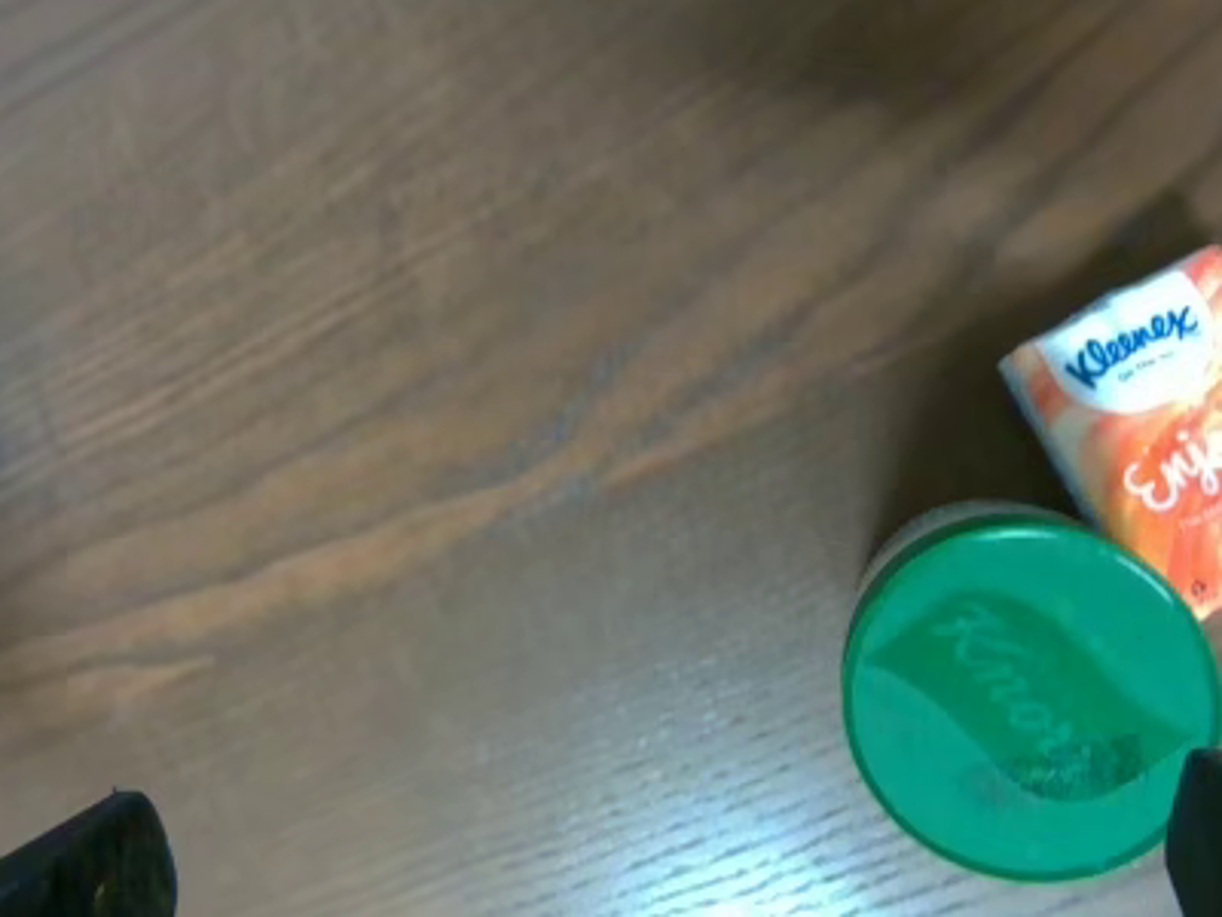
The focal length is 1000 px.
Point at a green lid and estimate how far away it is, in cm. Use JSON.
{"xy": [1031, 667], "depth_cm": 17.2}
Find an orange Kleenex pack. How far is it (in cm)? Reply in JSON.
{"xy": [1159, 392], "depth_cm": 21.7}
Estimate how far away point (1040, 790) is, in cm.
17.3
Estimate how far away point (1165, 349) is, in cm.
21.6
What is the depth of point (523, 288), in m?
0.284
